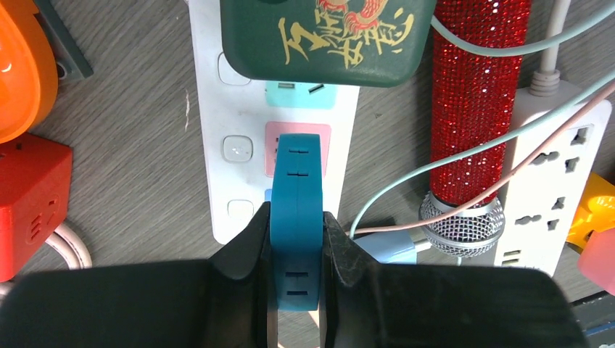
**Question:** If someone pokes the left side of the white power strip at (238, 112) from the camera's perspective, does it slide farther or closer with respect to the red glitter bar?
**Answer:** closer

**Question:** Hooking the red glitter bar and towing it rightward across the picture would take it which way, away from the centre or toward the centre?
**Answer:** away from the centre

